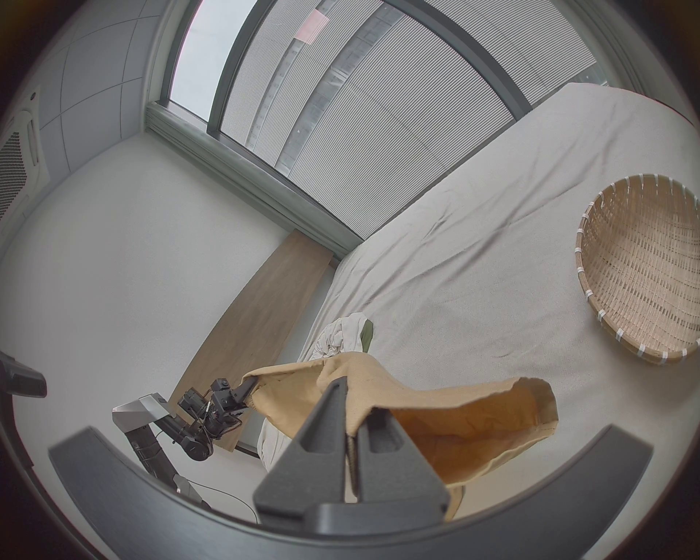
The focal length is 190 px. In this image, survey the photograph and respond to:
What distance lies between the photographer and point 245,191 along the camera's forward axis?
1302 mm

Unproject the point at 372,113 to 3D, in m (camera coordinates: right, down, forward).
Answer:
(0.131, -0.965, 0.869)

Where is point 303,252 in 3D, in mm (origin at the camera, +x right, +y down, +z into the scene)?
(-354, -215, 1427)

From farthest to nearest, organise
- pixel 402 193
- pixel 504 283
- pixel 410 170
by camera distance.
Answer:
1. pixel 402 193
2. pixel 410 170
3. pixel 504 283

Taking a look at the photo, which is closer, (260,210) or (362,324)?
(362,324)

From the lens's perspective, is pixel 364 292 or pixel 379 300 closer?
pixel 379 300

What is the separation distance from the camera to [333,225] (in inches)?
54.52

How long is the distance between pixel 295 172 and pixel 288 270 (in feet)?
2.44

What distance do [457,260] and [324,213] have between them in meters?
1.10

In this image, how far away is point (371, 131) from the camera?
94.5 centimetres

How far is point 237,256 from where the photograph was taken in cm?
118.5

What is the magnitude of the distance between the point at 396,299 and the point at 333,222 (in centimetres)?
96.0

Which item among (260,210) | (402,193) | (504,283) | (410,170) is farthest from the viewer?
(260,210)

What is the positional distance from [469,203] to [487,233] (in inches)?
8.35

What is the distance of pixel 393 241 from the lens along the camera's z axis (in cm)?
92.5

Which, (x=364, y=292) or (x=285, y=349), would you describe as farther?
(x=285, y=349)

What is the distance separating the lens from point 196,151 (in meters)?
1.07

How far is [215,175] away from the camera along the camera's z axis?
4.106ft

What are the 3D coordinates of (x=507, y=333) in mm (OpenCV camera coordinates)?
(267, 89, 254)

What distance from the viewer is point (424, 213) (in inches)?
33.10

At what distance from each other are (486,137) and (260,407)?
4.756 ft

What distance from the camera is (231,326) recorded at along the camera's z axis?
0.93 meters

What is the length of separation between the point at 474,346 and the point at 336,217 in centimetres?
134.7
